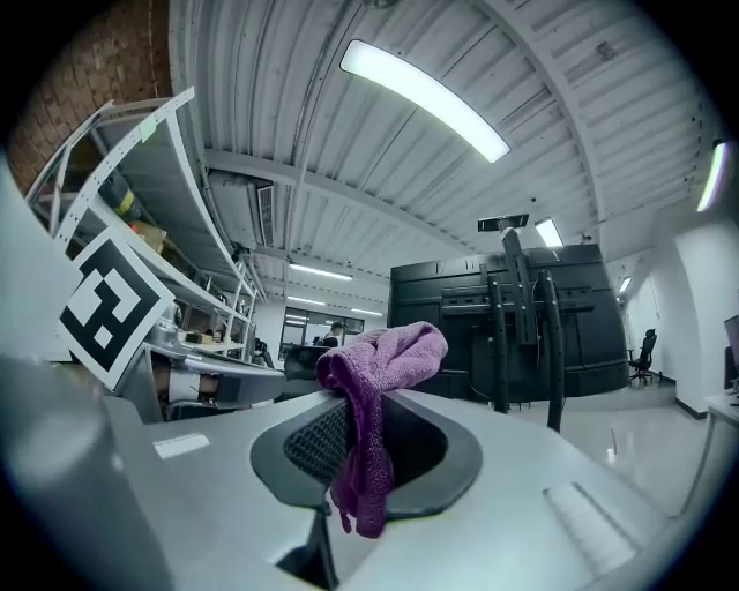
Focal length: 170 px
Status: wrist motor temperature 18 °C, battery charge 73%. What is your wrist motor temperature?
18 °C
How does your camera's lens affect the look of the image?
It gives a wide fisheye view, with curved lines and dark corners.
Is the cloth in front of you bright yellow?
No, the cloth is purple.
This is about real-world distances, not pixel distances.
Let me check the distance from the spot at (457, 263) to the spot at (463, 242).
approx. 2.08 m
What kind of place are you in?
An indoor workshop or office space
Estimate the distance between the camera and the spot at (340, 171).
approx. 1.57 m
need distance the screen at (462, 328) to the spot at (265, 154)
approx. 2.28 m
